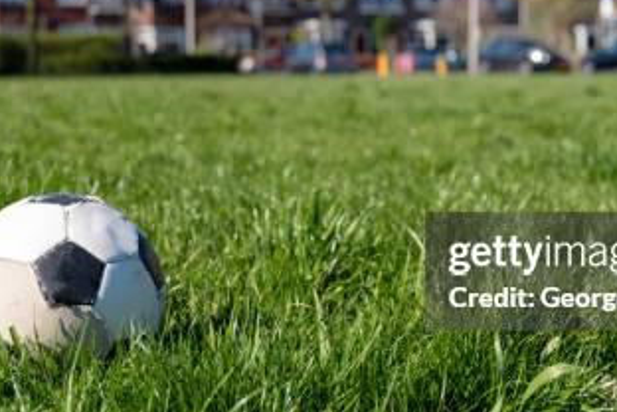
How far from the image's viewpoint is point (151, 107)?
11.2 meters

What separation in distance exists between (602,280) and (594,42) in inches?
2419

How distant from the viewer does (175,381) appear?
83.5 inches

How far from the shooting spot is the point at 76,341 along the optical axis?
234 cm

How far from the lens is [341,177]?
5.45 m

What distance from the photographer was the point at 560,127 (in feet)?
28.9

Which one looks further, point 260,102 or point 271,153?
point 260,102

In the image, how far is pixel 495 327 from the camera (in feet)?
8.13

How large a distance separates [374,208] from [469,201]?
468mm

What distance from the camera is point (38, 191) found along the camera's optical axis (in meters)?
4.60

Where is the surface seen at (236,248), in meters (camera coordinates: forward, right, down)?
(3.49, -0.24, 0.14)

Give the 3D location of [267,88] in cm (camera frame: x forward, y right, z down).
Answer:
(1858, -72, -208)

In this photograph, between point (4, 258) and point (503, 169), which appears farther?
point (503, 169)

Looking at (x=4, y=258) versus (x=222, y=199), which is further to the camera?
(x=222, y=199)

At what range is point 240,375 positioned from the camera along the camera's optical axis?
216 centimetres

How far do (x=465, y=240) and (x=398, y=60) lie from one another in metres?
43.5

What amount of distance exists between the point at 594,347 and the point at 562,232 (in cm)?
100

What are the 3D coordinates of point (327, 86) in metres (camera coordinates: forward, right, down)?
(18.74, 0.33, -2.13)

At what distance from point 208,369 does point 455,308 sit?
0.69 metres

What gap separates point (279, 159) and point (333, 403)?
4184 mm

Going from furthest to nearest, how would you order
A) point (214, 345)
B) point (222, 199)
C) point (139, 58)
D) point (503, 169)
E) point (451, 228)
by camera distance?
point (139, 58)
point (503, 169)
point (222, 199)
point (451, 228)
point (214, 345)

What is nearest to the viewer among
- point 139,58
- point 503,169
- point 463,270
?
point 463,270

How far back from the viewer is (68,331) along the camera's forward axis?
2343 mm
